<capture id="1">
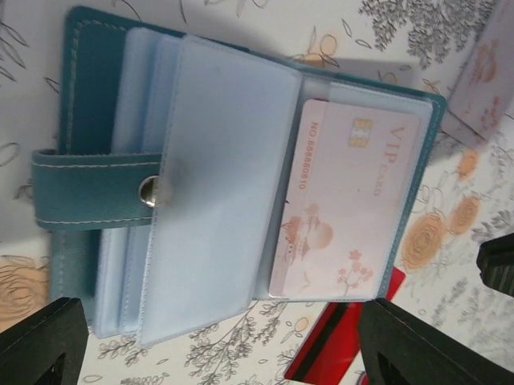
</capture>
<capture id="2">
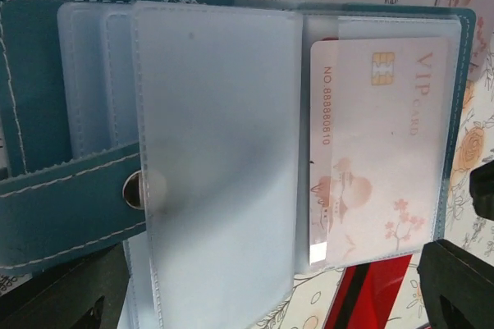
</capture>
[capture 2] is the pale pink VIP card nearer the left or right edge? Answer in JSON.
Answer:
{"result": "right"}
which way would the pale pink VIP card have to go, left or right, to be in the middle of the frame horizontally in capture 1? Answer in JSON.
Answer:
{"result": "left"}
